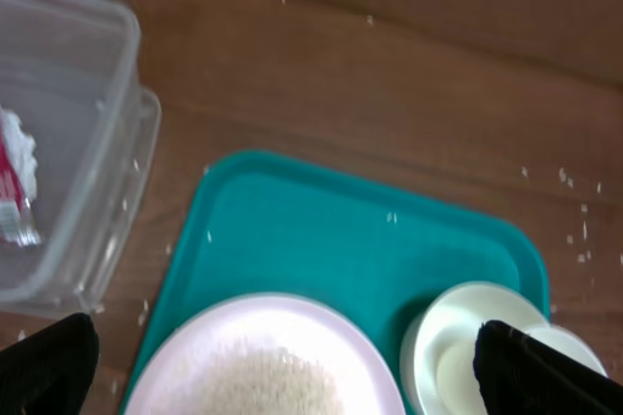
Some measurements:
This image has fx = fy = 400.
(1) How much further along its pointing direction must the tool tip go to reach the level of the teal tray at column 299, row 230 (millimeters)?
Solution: It's 210 millimeters.
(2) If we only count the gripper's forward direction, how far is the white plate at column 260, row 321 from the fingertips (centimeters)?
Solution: Around 14.2 centimeters to go.
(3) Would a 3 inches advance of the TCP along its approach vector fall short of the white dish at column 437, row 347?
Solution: yes
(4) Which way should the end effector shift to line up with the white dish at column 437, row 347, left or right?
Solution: Should be right.
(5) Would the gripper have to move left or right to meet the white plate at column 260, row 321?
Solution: Left, I think.
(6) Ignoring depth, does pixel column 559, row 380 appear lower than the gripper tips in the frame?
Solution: Yes.
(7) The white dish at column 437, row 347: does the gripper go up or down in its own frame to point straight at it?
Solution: In the gripper frame, pointing straight at the white dish at column 437, row 347 requires the gripper to move down.
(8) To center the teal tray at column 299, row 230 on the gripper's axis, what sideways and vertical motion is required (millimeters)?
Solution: The in-plane displacement from the gripper axis to the teal tray at column 299, row 230 amounts to 10 millimeters to the right and 96 millimeters down.
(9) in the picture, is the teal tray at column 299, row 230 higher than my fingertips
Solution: Yes.
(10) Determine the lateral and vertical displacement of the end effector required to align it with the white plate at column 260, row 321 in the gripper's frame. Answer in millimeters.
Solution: Go 19 millimeters to the left and 131 millimeters down.
